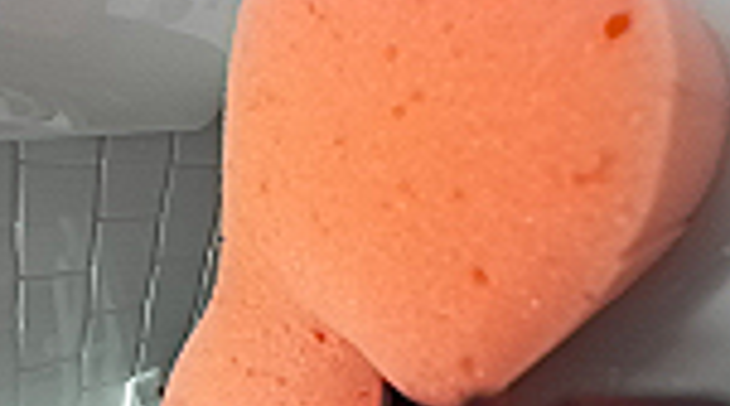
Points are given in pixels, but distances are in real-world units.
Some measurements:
| the point at (113, 398) ↔ the point at (171, 277) distance | 0.249m. |
| the point at (89, 398) camera distance | 0.653m. |
| distance from camera to the point at (21, 161) | 0.435m. |
| the point at (7, 89) vs the point at (113, 398) closest | The point at (7, 89). |
